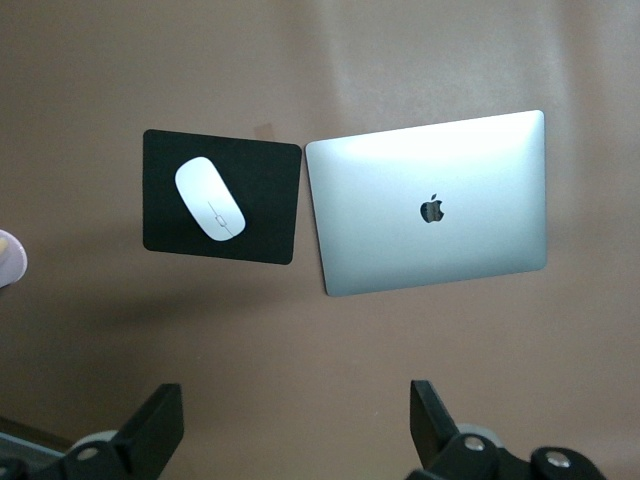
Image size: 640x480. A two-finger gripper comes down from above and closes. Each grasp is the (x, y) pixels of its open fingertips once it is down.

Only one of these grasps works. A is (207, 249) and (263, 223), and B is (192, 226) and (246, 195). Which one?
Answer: B

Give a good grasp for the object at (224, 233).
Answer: [[188, 213], [236, 186]]

